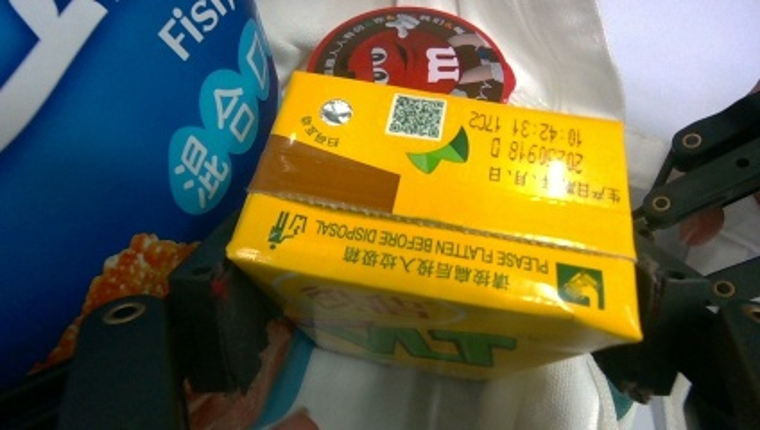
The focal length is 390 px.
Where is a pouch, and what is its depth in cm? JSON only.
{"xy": [110, 135], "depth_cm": 5.4}
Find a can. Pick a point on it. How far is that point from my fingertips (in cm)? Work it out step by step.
Where the fingertips would meet: pixel (413, 241), depth ≈ 11.4 cm
Can: pixel (413, 54), depth ≈ 12.1 cm
Forward = object depth − fingertip depth = 12.1 − 11.4 = 0.7 cm
Right of the fingertips ≈ 0.1 cm
Down from the fingertips ≈ -5.7 cm
Distance = √(forward² + right² + down²) = √(0.7² + 0.1² + (-5.7)²) = 5.7 cm
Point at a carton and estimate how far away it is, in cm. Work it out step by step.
Pixel: (431, 223)
Edges: (247, 202), (634, 264)
Size in pixels = √((634 − 247)² + (264 − 202)²) = 392 px
Real size ≈ 5.7 cm
Depth = focal length × real size ÷ size in pixels = 390 × 5.7 ÷ 392 = 5.7 cm
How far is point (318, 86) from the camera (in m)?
0.069
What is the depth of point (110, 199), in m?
0.055
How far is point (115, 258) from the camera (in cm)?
5.5
